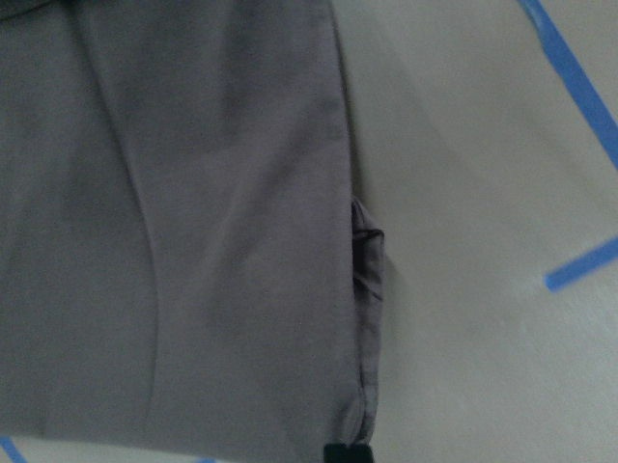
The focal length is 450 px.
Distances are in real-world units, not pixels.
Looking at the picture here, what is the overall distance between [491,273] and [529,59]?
0.104 m

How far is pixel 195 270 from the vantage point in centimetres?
24.8

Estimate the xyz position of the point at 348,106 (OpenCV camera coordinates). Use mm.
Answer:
(19, -63, 226)

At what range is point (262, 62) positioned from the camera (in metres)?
0.234

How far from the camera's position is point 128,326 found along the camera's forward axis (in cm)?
26.1

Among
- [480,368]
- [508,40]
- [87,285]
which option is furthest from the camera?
[87,285]

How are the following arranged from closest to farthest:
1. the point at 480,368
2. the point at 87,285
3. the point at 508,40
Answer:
the point at 508,40
the point at 480,368
the point at 87,285

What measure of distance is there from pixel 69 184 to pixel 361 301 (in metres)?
0.180

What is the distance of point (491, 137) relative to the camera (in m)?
0.217

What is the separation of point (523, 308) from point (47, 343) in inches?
10.79

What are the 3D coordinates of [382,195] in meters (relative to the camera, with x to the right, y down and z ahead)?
(0.037, -0.018, 0.229)

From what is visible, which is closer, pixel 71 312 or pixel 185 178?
pixel 185 178

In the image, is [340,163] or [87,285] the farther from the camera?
[87,285]

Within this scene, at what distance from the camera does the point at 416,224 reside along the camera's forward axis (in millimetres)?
228

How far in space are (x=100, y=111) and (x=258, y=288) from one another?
133 mm

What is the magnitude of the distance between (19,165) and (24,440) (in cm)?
17.6

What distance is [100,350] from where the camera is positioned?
0.869 ft

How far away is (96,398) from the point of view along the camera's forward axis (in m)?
0.266

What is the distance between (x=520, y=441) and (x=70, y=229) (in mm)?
279

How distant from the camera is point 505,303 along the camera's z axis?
228mm

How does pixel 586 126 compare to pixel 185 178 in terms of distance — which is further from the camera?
pixel 185 178

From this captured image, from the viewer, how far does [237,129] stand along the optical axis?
0.787ft

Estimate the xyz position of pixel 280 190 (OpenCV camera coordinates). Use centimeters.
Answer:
(-1.6, -2.1, 23.5)
